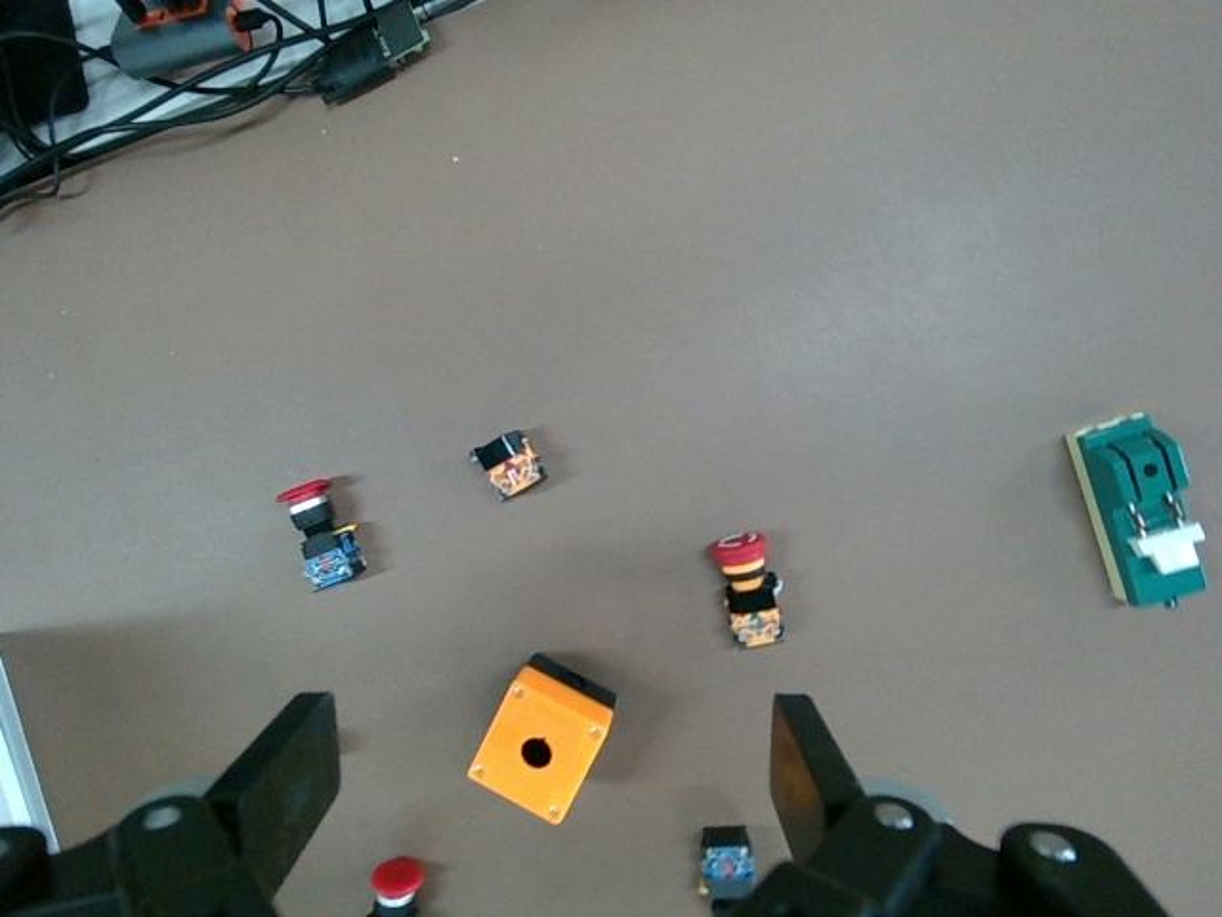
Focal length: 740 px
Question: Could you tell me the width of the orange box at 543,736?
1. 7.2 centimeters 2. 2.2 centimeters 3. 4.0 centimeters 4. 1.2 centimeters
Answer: 1

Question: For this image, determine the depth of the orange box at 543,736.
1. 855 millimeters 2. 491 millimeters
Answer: 2

